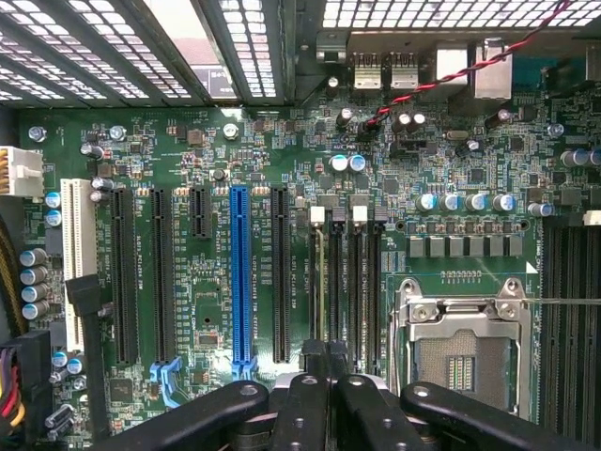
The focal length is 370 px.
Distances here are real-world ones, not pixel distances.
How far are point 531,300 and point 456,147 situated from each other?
8.7 centimetres

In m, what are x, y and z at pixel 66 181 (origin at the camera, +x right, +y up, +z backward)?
(-0.113, 0.023, -0.177)

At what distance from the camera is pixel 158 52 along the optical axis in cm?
12.9

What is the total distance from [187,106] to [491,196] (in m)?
0.167

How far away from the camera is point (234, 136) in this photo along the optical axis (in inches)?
7.54

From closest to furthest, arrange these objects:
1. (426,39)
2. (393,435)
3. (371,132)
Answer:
(393,435), (426,39), (371,132)

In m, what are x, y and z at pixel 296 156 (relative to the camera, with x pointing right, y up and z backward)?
(-0.002, 0.038, -0.193)

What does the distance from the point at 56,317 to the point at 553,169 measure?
276 millimetres

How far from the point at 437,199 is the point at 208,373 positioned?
15.3 centimetres

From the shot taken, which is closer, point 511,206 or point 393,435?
point 393,435

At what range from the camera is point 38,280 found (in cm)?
18.9

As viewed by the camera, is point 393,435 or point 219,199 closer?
point 393,435

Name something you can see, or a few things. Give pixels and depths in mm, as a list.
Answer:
- empty processor socket (462, 352): 196 mm

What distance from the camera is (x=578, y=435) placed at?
0.200 m

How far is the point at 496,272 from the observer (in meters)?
0.197

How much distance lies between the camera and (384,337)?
0.197 metres

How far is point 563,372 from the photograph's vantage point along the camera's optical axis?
7.81 inches

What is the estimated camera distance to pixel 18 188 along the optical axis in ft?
0.568
